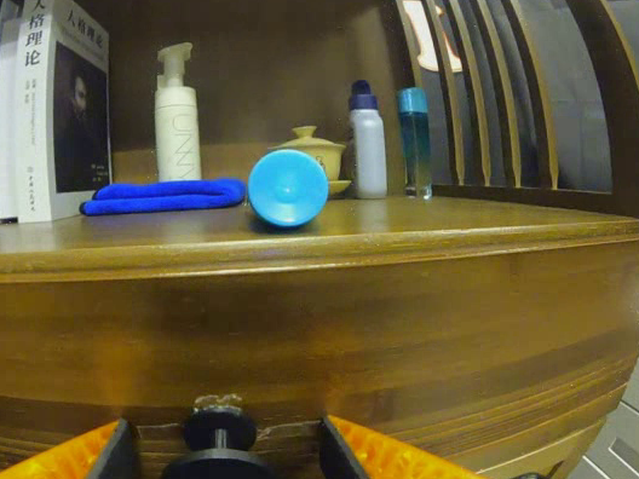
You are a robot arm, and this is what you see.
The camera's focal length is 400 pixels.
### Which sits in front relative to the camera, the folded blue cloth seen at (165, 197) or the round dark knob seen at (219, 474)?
the round dark knob

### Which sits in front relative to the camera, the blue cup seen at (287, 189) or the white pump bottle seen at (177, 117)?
the blue cup

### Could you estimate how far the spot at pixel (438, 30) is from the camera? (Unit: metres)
about 0.396 m

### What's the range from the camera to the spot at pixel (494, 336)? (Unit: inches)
about 6.0 in

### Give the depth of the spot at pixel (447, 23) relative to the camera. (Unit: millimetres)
about 397 mm

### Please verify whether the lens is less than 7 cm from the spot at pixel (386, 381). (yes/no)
no

